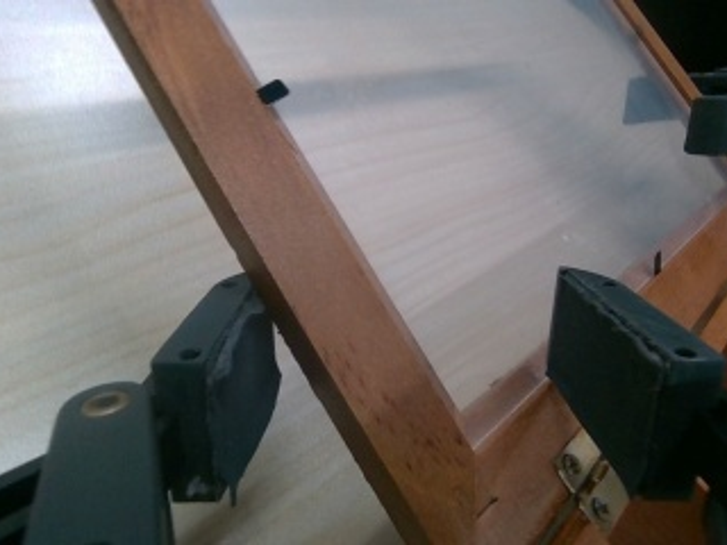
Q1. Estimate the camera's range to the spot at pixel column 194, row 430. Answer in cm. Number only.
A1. 6.7

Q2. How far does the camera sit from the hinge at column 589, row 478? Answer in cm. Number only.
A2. 8.0

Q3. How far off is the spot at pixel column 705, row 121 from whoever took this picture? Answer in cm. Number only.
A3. 20.2

